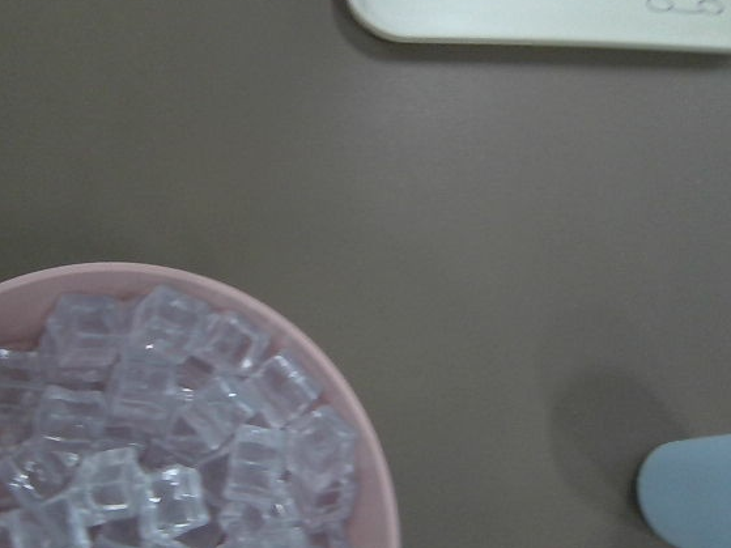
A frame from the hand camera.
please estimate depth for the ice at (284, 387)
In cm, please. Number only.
24.2
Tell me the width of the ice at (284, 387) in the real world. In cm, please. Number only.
2.3
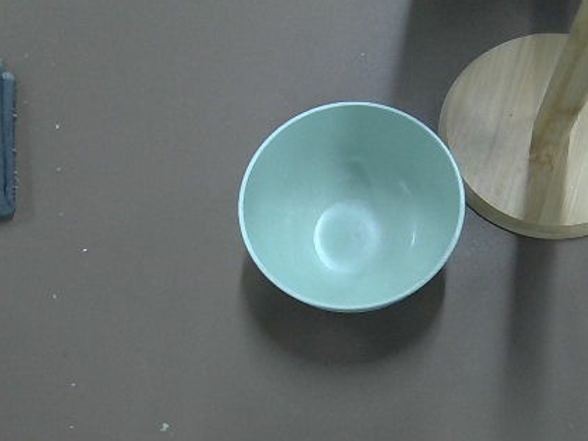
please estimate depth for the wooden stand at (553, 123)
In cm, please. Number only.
40.5
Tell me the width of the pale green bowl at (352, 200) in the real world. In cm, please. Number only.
13.2
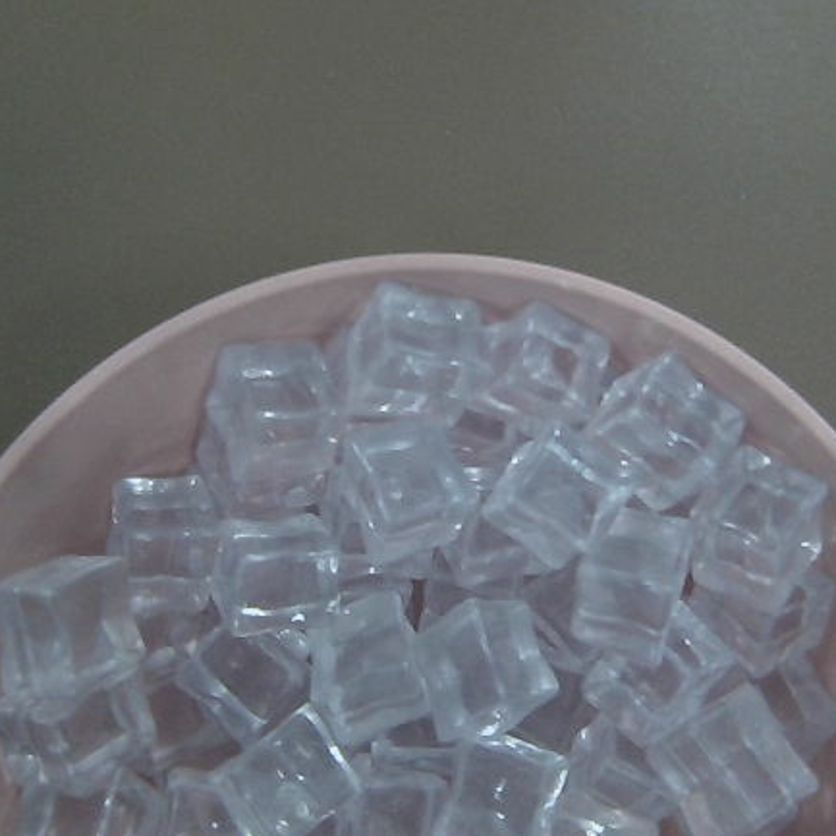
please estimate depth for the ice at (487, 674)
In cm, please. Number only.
19.7
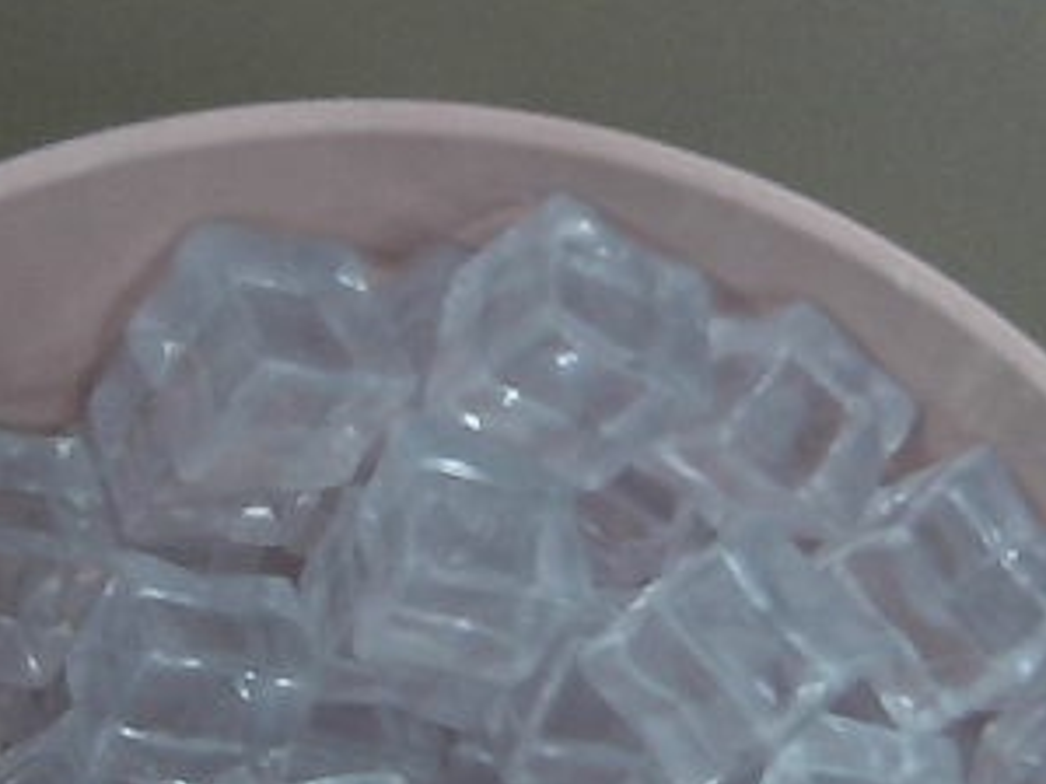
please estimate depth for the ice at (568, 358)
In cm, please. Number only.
17.7
